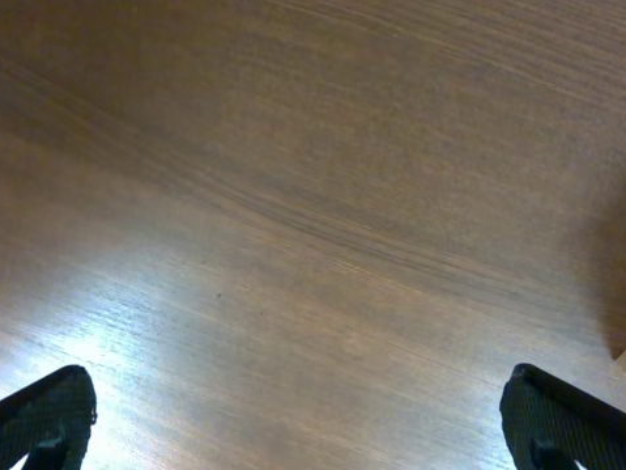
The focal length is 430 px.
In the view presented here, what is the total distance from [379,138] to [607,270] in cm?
20.4

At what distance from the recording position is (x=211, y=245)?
37.3cm

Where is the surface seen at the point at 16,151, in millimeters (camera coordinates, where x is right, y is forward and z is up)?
(-274, 384, 77)

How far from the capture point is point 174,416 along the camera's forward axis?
1.359 feet

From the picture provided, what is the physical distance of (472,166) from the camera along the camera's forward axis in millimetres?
329

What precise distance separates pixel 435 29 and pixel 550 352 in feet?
0.89

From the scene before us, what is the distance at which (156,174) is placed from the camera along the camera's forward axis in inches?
14.51

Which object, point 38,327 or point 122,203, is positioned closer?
point 122,203

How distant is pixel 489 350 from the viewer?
355mm

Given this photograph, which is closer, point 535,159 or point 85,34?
point 535,159

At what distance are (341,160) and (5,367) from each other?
0.41m

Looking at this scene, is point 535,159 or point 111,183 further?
point 111,183

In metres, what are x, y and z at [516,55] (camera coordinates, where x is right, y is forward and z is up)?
(0.149, 0.310, 0.131)

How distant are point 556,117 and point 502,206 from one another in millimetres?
74

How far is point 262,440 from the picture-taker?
40.4 centimetres

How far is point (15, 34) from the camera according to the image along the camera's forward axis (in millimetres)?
363

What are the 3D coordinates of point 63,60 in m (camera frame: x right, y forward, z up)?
(-0.216, 0.361, 0.151)

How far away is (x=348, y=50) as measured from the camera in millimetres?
327

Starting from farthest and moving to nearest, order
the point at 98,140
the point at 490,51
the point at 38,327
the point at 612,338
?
1. the point at 38,327
2. the point at 98,140
3. the point at 612,338
4. the point at 490,51

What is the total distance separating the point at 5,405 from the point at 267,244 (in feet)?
0.97

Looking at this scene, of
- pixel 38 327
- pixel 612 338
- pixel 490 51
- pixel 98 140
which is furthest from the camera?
pixel 38 327

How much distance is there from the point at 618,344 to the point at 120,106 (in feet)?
1.49

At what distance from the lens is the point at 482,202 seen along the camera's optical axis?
1.094ft
